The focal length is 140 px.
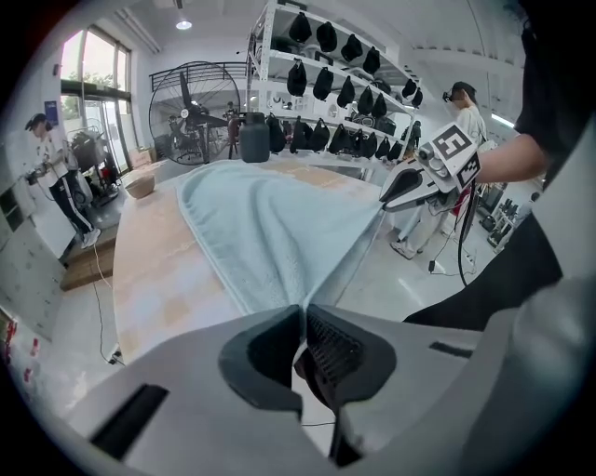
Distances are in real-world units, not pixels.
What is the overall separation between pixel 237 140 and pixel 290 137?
0.553 metres

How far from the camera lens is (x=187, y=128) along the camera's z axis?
2.437 feet

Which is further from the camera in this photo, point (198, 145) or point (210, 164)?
point (198, 145)

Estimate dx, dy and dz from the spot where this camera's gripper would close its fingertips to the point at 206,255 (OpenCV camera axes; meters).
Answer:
(-0.136, -0.027, 0.062)

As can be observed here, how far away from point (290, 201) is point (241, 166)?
0.356 m

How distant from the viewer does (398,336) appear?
51 millimetres

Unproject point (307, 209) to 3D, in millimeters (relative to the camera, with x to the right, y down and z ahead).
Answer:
(16, -51, 267)

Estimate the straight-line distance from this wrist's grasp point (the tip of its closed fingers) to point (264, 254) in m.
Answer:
0.082

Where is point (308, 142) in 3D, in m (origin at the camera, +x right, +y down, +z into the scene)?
(0.078, -0.784, 1.053)

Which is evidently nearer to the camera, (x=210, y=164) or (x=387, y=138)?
(x=210, y=164)

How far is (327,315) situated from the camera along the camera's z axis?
8.6 cm

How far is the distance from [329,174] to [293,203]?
318mm

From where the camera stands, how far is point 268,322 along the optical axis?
7.6 centimetres

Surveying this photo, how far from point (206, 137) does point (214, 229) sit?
1173 mm

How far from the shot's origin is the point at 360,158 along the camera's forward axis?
1352mm

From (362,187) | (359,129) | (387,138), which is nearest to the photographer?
(362,187)

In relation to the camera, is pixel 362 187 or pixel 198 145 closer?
pixel 362 187

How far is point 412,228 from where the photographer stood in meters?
1.146

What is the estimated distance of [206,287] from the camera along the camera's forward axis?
14.2cm

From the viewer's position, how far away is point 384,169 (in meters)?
1.349

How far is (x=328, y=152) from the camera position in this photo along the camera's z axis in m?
1.188

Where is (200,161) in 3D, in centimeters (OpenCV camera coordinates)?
(-81.4, -61.8, 94.1)

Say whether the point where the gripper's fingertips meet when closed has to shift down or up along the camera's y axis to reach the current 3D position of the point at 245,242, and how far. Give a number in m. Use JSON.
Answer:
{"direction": "up", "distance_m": 0.045}

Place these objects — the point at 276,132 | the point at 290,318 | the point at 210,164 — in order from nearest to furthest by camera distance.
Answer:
the point at 290,318 → the point at 210,164 → the point at 276,132

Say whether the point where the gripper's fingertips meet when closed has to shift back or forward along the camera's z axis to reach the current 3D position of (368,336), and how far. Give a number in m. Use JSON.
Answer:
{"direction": "back", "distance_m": 0.052}

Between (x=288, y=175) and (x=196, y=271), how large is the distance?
415 mm

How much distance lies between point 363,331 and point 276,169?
0.564 m
